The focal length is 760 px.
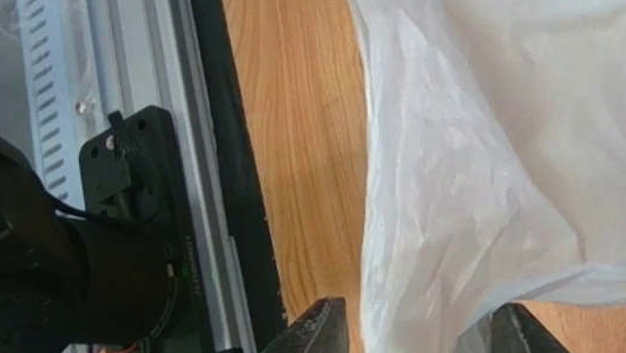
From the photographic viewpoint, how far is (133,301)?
15.14 inches

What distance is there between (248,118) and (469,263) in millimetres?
271

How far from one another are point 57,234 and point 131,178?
4.19 inches

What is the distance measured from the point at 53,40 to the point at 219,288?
231 mm

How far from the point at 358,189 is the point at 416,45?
184mm

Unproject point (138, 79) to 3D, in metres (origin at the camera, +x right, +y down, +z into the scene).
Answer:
(-0.101, -0.057, 0.475)

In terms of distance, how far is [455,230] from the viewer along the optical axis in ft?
0.548

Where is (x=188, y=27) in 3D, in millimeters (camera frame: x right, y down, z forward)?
(-71, -87, 470)

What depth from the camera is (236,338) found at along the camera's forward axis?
0.398 meters

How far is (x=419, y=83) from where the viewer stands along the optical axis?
185 mm

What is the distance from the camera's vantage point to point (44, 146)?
0.521 metres

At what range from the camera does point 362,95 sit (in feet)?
1.240

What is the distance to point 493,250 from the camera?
16.5cm

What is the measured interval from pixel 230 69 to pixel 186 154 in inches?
2.10

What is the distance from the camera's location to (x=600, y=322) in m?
0.287

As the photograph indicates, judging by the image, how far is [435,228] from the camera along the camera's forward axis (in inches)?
6.59

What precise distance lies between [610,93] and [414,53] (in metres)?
0.095

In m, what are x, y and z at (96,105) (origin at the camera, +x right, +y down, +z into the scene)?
(-0.131, -0.043, 0.496)
